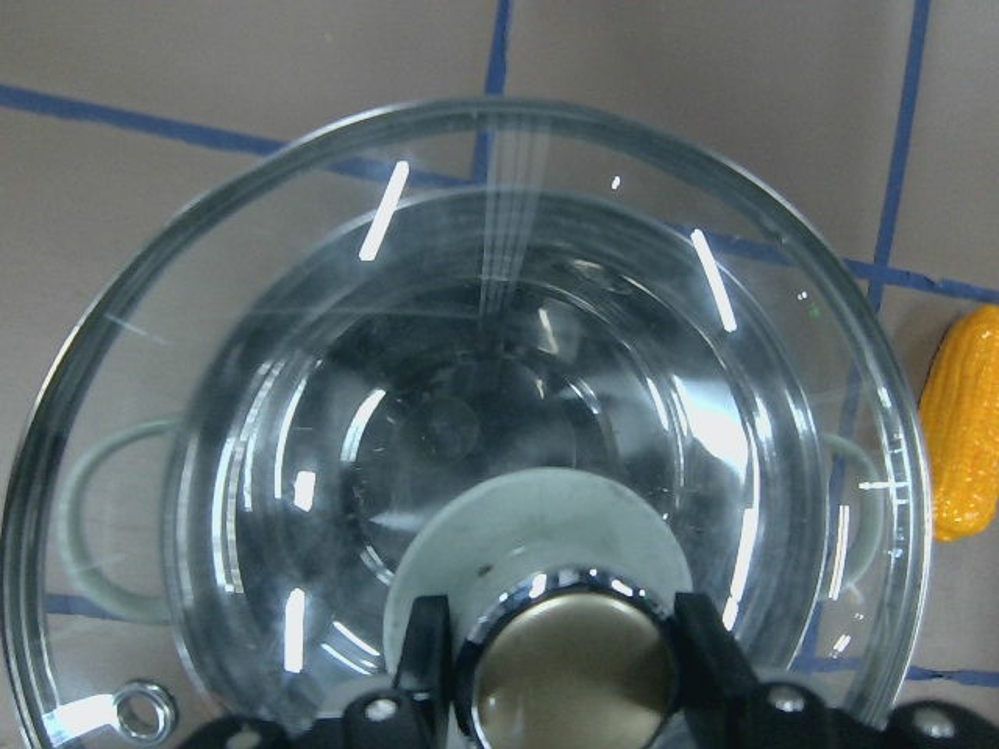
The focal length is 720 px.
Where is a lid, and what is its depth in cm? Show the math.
Pixel: (234, 401)
Edge pixels: (26, 434), (912, 401)
Apparent size = sqrt((912 - 26)**2 + (434 - 401)**2) = 887 px
Actual size ~ 25.3 cm
Distance = focal length * actual size / apparent size = 720 * 25.3 / 887 = 20.5 cm
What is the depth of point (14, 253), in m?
0.339
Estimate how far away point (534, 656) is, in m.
0.138
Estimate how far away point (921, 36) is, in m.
0.411
